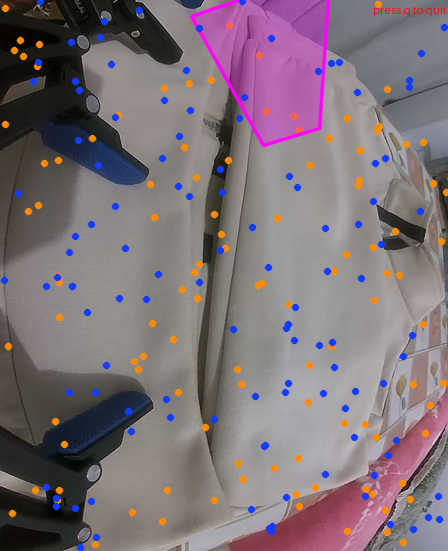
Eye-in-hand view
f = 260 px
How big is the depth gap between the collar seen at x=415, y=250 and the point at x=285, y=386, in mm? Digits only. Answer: 96
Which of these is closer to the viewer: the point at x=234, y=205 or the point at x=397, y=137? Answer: point at x=234, y=205
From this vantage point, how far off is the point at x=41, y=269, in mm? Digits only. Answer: 86
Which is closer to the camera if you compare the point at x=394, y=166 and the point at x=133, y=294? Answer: point at x=133, y=294
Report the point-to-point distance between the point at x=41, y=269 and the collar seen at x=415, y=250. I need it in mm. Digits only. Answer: 318
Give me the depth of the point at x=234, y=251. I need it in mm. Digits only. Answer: 125
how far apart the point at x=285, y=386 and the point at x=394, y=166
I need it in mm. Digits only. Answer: 309
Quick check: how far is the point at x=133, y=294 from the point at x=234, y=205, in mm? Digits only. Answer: 65
